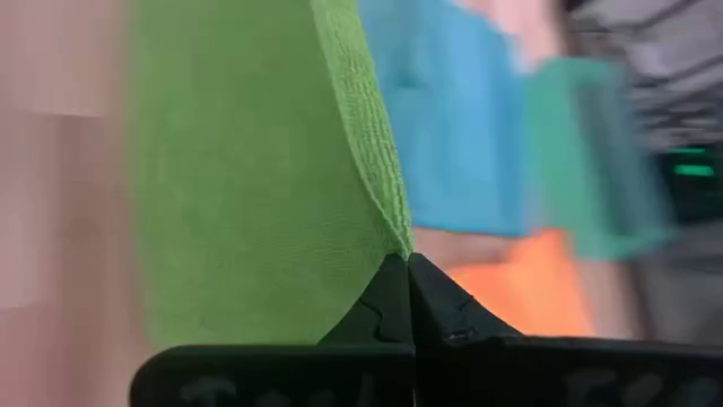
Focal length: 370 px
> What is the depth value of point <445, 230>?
~373 millimeters.
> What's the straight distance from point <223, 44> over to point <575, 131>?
~526 millimeters.
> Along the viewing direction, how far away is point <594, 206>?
~549 millimeters.
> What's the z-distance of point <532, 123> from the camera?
~504 millimeters.
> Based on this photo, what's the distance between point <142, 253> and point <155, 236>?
~13 millimeters.
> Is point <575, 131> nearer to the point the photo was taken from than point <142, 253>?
Nope.
